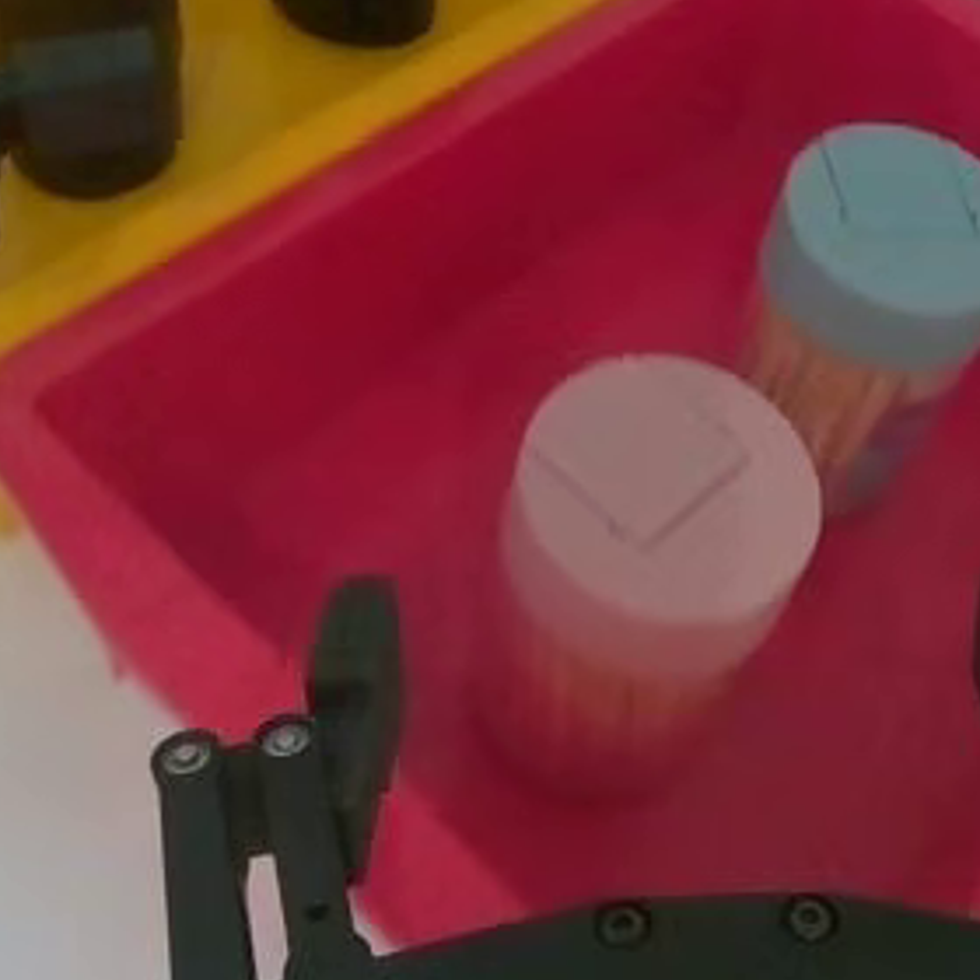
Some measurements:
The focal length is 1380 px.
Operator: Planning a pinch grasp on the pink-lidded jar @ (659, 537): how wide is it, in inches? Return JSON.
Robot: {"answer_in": 1.7}
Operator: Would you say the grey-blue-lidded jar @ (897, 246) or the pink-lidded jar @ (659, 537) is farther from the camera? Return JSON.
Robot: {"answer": "grey-blue-lidded jar"}
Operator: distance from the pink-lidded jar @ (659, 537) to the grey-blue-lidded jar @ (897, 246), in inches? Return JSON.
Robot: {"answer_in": 3.1}
